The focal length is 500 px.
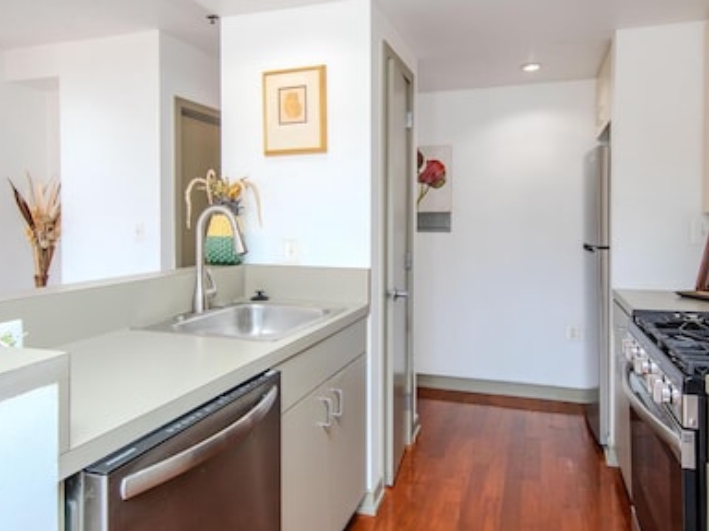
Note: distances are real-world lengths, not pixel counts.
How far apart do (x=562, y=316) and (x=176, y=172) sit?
9.24 ft

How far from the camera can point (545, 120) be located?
3.47 metres

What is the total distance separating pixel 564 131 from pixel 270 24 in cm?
222

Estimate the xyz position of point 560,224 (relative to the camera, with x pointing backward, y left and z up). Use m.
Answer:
(-3.51, -1.48, 0.31)

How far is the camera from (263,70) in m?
2.30

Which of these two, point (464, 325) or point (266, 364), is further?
point (464, 325)

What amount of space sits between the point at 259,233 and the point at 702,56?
92.1 inches

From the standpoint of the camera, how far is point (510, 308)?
3.67 meters

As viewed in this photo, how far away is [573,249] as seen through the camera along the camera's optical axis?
3.50 meters

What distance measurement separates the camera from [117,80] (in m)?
3.07

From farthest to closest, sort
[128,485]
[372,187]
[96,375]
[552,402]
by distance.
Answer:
1. [552,402]
2. [372,187]
3. [96,375]
4. [128,485]

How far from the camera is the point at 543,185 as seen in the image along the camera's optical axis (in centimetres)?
351

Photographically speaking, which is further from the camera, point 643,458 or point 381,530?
point 381,530

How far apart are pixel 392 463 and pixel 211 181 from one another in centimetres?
160

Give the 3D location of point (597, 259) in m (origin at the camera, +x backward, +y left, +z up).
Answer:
(-2.84, -1.41, 0.04)

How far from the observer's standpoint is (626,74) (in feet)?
8.00

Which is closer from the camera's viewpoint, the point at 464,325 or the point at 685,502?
the point at 685,502

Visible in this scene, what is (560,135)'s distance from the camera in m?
3.45

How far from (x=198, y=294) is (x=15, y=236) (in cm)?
248

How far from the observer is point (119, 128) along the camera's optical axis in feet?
10.2

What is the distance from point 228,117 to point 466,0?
123cm

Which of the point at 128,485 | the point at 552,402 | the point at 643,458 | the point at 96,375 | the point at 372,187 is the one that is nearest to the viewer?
the point at 128,485

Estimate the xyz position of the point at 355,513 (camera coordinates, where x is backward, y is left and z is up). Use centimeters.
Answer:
(-225, -1, -107)
